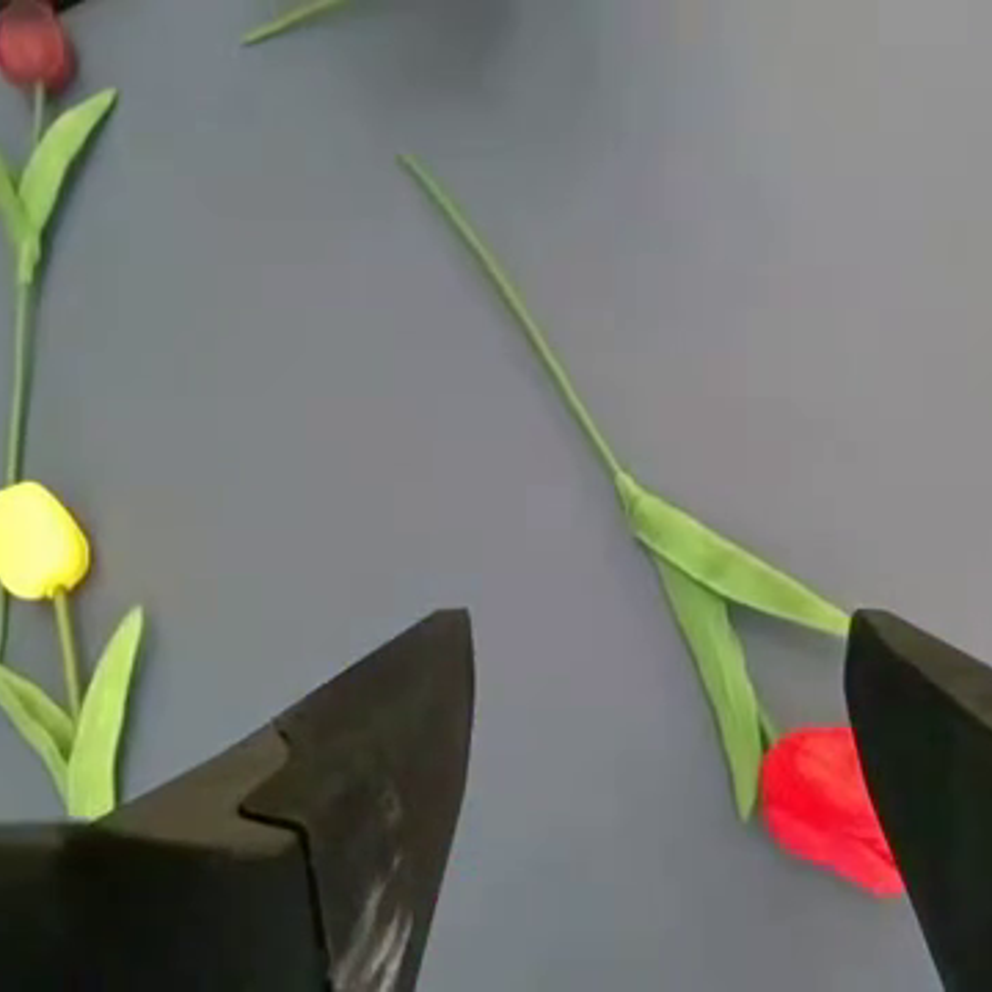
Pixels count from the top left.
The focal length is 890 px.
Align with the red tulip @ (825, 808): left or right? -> Right
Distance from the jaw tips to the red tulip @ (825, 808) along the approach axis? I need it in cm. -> 9.3 centimetres
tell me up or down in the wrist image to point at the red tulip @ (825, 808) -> Down
